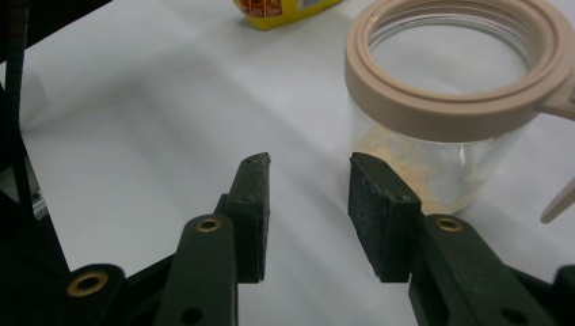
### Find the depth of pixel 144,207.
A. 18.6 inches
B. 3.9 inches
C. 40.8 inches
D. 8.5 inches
D

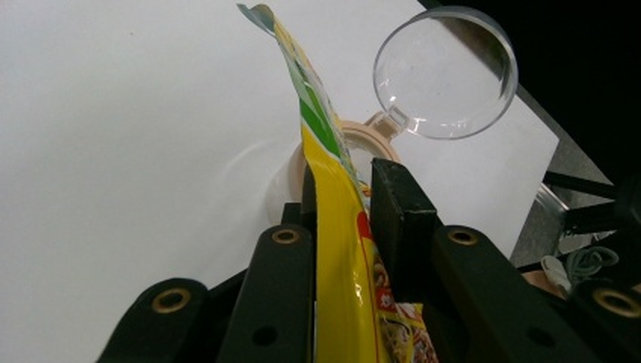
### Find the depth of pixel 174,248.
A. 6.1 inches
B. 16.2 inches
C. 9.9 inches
C

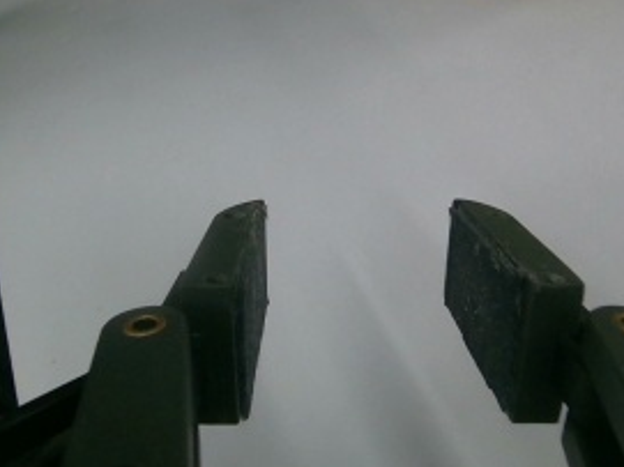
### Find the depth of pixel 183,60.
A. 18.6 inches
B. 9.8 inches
B

